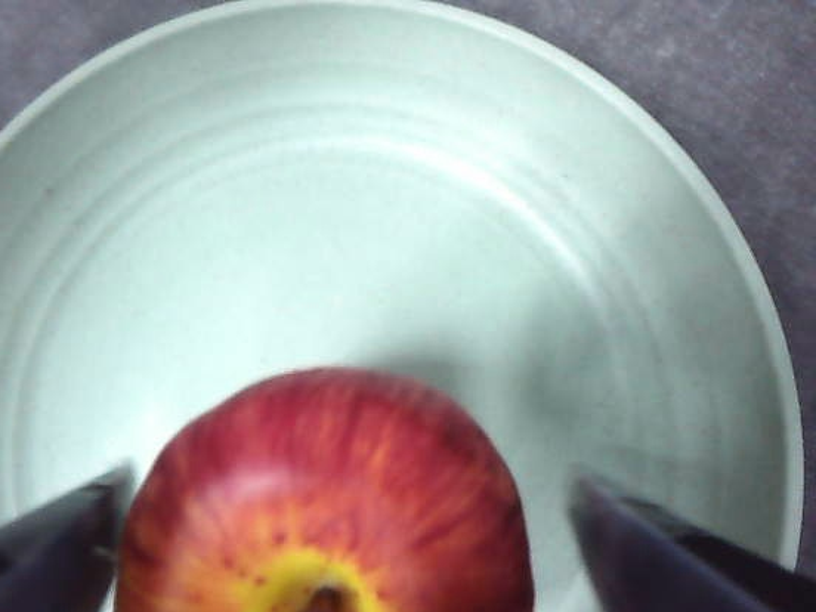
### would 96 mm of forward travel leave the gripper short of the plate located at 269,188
No.

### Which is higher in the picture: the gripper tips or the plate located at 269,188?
The plate located at 269,188.

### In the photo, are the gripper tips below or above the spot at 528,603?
Above.

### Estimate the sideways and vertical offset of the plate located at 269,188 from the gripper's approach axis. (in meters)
0.021 m to the left / 0.050 m up.

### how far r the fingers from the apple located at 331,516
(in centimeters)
4.1 cm.

